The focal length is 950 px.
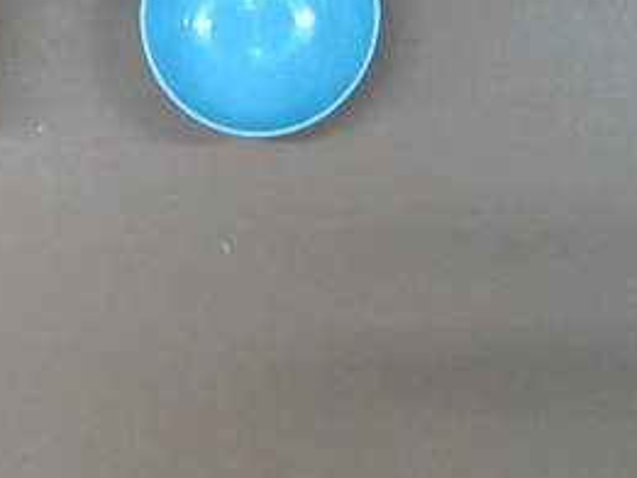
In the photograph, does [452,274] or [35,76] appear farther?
[452,274]

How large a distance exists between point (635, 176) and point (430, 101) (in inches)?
5.36

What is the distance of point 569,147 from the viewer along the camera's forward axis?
0.618 meters

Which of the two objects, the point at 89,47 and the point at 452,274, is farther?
the point at 452,274

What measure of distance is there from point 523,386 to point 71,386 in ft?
0.957

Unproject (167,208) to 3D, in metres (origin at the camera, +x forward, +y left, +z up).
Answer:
(0.594, 0.097, 0.019)

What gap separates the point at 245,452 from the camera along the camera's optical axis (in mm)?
618

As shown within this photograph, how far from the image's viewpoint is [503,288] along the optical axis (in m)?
0.625

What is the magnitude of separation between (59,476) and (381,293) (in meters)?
0.243

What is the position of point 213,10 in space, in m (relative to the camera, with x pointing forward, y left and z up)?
(0.563, 0.063, 0.135)

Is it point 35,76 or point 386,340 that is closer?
point 35,76

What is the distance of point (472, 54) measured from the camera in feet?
1.986

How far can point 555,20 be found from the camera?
608mm

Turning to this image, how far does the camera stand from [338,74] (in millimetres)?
556

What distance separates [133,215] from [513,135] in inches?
9.53

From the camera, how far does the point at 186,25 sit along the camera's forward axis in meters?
0.558

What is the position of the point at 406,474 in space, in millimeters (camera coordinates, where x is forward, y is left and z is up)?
(632, -56, -155)

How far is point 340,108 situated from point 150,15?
13.3cm

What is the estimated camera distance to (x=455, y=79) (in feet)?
1.988

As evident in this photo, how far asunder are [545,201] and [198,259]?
22.0cm

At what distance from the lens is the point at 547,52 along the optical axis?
2.001 feet
